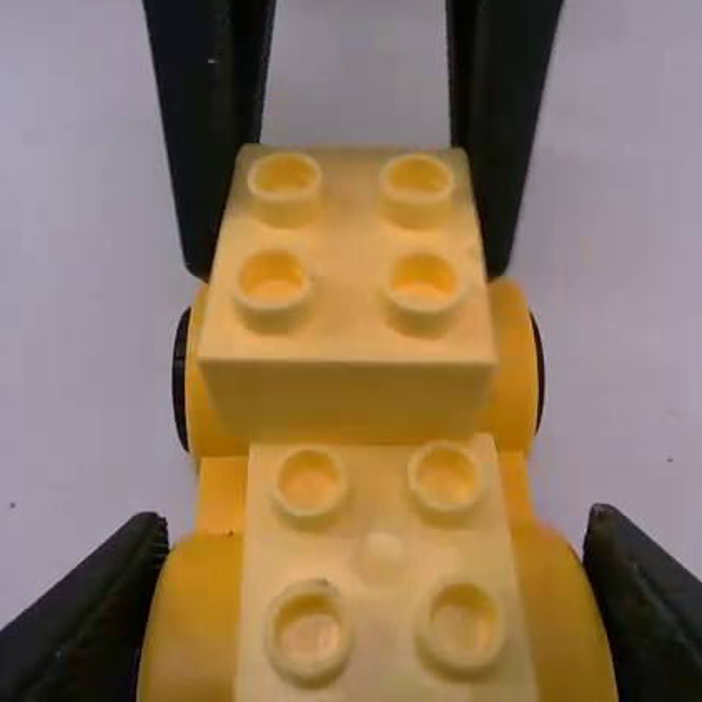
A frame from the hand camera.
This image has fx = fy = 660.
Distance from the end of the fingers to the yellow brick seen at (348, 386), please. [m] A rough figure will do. 0.03 metres
